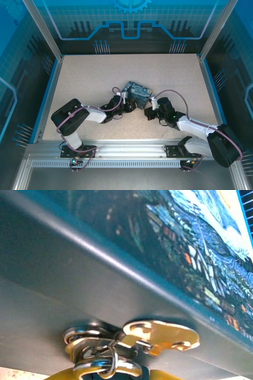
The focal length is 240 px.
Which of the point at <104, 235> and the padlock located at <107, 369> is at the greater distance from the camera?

That's the padlock located at <107, 369>.

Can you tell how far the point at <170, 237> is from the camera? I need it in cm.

Depth: 6.6 cm.

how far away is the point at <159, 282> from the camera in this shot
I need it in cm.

About 5.3 cm from the camera.

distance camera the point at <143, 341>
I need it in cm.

It's 7.0 cm away.

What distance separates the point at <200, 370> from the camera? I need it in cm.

Looks like 11.8 cm.

